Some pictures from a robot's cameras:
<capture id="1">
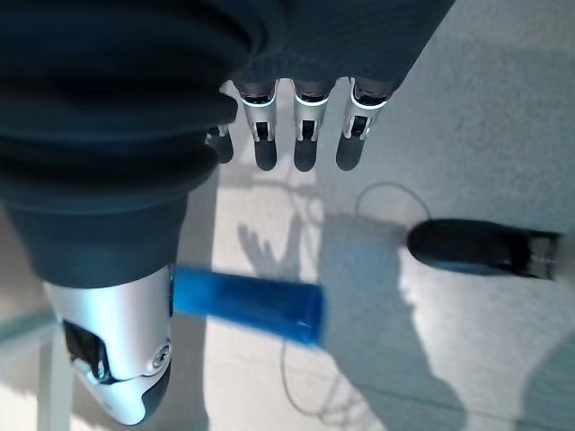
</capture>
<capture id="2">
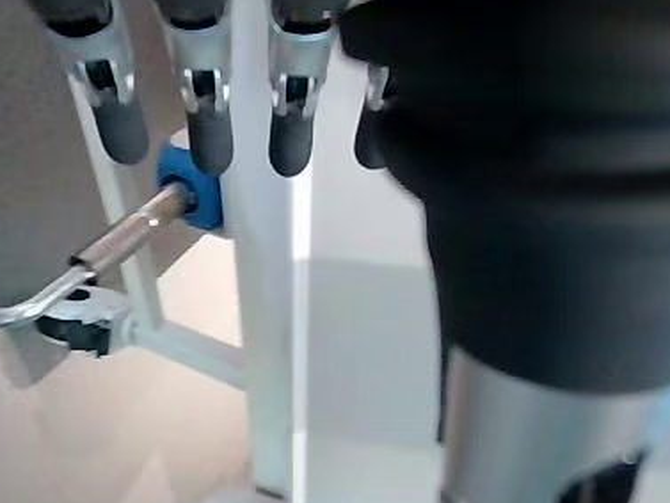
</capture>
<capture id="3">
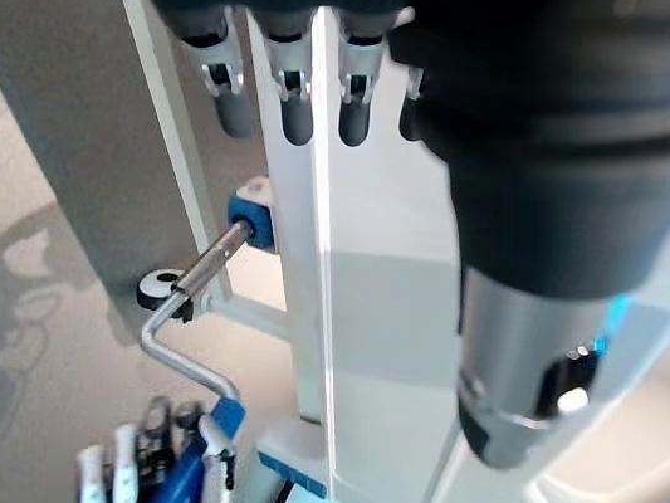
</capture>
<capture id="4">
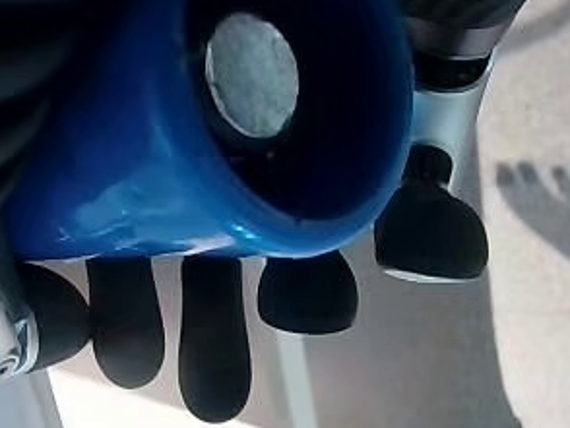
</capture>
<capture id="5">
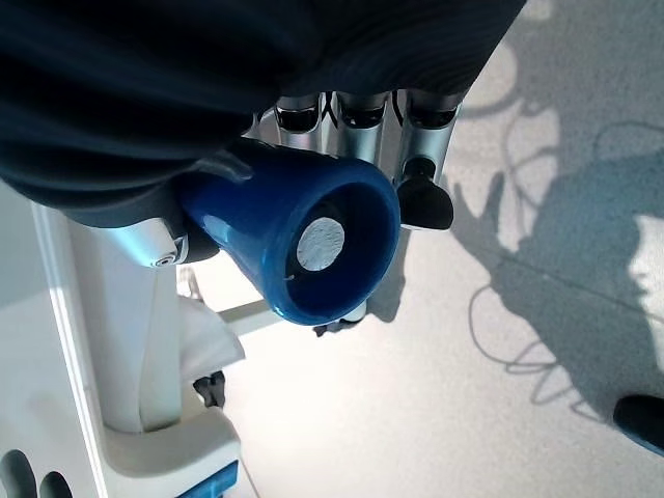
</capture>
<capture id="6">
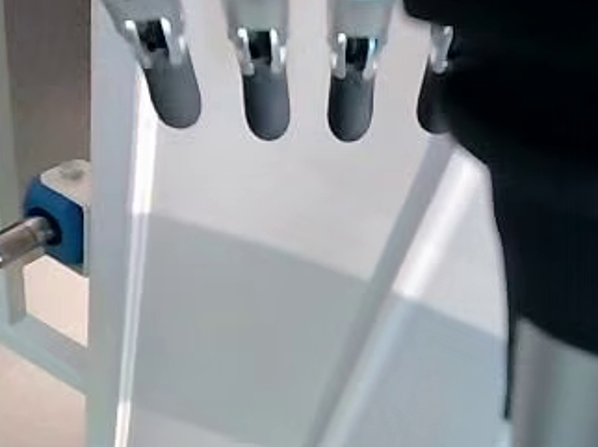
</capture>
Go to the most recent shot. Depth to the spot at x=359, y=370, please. 0.237 m
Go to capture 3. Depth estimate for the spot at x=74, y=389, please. 0.616 m
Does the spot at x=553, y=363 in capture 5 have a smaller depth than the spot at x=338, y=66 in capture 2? no
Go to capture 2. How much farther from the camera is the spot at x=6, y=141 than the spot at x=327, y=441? 0.263 m
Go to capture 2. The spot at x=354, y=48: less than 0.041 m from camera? no
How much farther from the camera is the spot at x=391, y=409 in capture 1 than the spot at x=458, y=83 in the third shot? 0.345 m
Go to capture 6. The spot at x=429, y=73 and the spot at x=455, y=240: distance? 0.055 m
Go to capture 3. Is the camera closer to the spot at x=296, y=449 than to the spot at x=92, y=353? yes
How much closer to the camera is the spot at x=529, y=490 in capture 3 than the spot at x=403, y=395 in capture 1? 0.111 m
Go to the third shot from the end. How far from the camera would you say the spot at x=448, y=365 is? 0.565 m
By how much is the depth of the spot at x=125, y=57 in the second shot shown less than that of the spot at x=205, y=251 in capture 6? 0.116 m
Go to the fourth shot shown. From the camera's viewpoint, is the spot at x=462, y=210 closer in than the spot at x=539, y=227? yes
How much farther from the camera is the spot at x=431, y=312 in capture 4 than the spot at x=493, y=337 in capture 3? 0.495 m
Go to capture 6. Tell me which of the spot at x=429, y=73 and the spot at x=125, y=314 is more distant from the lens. the spot at x=125, y=314
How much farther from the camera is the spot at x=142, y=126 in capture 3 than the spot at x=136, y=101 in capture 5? 0.562 m
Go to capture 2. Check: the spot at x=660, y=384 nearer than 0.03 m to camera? no
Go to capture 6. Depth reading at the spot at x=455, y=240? 0.200 m
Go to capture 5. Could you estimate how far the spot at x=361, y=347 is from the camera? 0.663 m
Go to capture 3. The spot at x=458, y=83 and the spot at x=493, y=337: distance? 0.047 m
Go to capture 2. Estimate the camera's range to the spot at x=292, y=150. 0.204 m
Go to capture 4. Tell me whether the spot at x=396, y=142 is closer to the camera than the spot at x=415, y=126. yes
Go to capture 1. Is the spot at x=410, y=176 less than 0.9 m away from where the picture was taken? yes
